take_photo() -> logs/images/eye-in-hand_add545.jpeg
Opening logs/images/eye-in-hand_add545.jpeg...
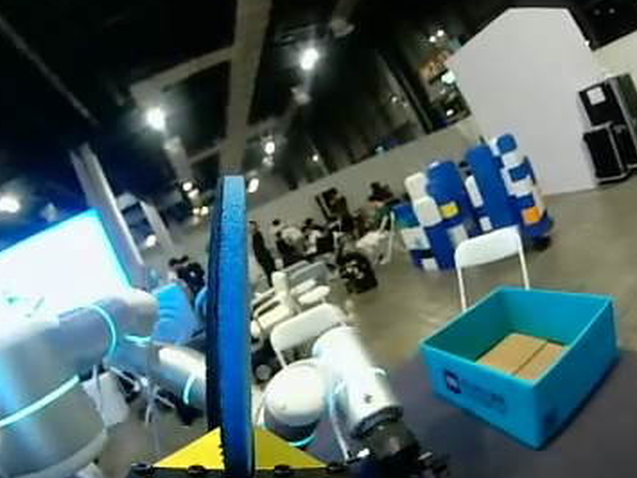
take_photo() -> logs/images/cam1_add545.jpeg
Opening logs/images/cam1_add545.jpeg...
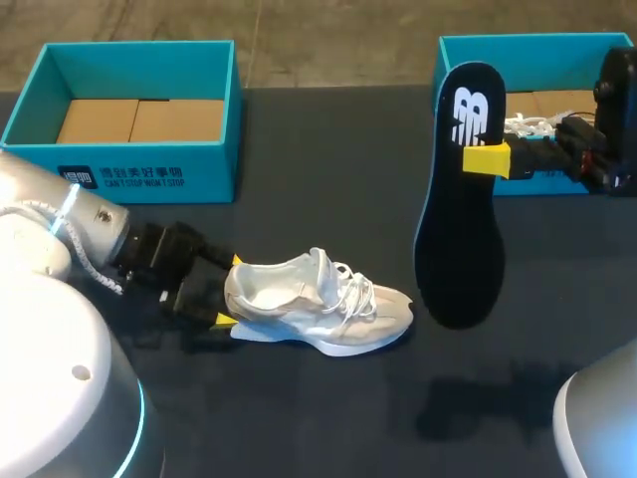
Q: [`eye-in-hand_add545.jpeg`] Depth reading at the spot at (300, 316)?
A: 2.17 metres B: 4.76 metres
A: A: 2.17 metres
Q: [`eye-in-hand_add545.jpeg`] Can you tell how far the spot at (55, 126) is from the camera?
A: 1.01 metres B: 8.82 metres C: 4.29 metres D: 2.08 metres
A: C: 4.29 metres
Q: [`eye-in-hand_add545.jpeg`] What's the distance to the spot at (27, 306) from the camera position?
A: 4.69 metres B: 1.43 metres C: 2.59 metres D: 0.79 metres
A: B: 1.43 metres
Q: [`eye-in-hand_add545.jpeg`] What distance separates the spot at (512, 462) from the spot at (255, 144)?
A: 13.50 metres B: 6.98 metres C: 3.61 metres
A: B: 6.98 metres
